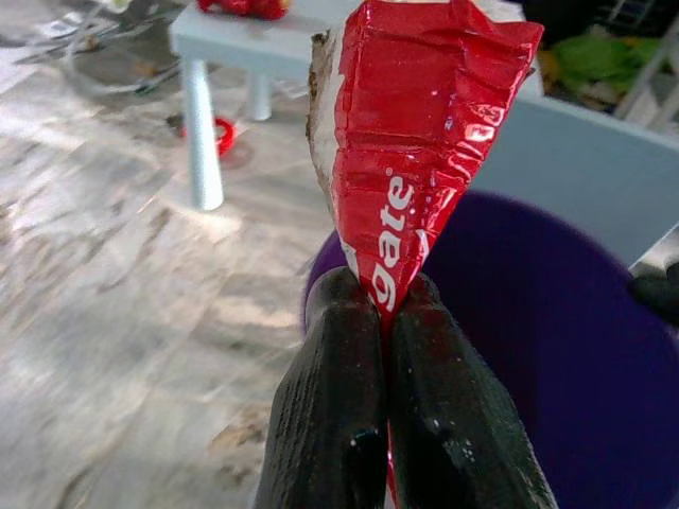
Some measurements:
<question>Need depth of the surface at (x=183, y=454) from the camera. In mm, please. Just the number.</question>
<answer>777</answer>
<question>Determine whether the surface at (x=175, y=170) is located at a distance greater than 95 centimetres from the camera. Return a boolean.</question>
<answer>true</answer>
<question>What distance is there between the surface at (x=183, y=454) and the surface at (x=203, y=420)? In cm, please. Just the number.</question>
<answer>7</answer>
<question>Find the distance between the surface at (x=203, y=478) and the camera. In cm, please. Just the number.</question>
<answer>76</answer>
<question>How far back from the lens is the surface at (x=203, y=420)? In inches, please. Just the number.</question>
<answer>32</answer>
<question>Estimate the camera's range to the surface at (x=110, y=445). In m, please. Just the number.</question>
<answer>0.77</answer>
